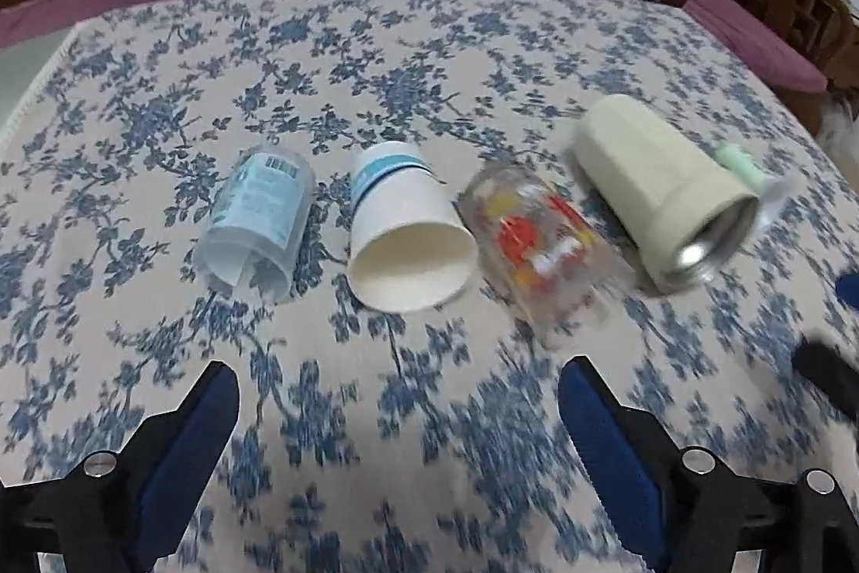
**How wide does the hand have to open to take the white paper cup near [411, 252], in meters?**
0.059

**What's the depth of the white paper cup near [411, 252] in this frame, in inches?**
9.8

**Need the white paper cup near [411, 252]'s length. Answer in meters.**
0.096

